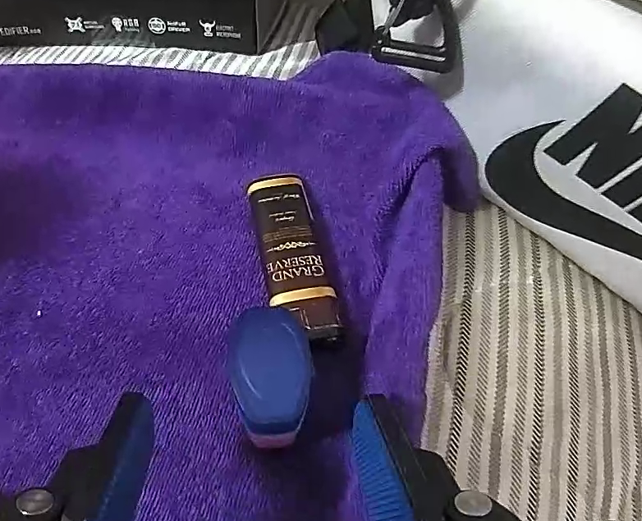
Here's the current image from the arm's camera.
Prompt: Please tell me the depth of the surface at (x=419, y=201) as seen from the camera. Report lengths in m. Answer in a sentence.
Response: The surface at (x=419, y=201) appears at a camera distance of 0.174 m.

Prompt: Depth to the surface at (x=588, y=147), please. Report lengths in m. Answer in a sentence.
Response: The z-distance from the camera to the surface at (x=588, y=147) is 0.156 m.

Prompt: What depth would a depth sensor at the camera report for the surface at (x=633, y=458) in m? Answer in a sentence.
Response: Seen from the camera, the surface at (x=633, y=458) lies at a depth of 0.155 m.

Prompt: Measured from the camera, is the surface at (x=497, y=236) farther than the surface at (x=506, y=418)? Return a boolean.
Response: True

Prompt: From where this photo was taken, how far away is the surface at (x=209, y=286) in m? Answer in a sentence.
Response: The surface at (x=209, y=286) has a depth from the camera of 0.182 m.

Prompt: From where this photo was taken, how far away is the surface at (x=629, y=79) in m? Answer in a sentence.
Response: The surface at (x=629, y=79) sits 0.134 m from the camera.

